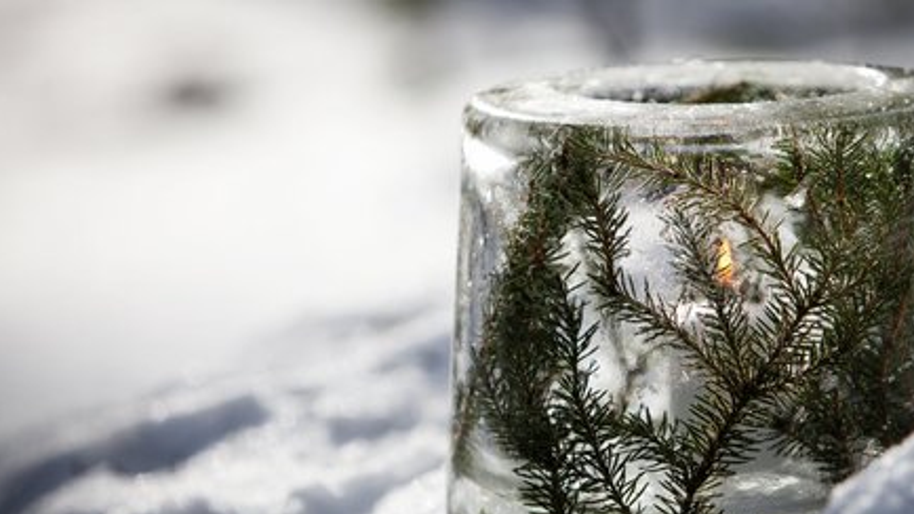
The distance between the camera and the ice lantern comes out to 71.2 centimetres.
